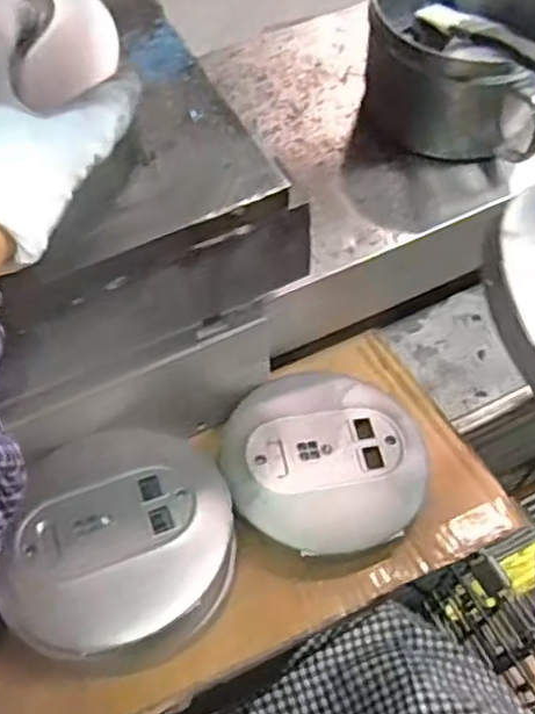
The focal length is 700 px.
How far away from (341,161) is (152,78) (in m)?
0.167

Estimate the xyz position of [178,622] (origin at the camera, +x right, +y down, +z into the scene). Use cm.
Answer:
(-4.8, 14.4, 36.7)

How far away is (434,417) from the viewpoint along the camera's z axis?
19.94 inches

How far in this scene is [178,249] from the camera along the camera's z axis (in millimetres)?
353

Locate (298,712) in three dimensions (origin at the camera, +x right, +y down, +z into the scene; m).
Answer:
(0.029, 0.324, 0.613)

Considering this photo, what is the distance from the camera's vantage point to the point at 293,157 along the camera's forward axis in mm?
522

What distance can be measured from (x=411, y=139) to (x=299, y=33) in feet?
0.582

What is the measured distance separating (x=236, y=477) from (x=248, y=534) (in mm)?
37

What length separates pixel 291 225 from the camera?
375 millimetres

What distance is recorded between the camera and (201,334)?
422 mm

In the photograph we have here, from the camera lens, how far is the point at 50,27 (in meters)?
0.327

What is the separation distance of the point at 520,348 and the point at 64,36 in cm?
24.2

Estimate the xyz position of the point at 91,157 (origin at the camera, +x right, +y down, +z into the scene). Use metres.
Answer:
(-0.072, -0.081, 0.293)

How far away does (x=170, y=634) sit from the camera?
0.368 m

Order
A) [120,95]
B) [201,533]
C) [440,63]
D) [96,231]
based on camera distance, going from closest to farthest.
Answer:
[120,95] < [96,231] < [201,533] < [440,63]

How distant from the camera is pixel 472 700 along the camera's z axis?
57.7cm

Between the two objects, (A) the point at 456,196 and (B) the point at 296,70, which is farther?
(B) the point at 296,70

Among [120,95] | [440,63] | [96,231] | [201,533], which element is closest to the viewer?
[120,95]

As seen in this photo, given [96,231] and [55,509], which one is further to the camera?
[55,509]

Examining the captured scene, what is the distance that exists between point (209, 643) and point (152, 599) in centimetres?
6.2

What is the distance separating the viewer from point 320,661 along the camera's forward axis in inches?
25.55

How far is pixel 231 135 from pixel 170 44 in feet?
0.290

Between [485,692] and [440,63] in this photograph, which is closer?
[440,63]
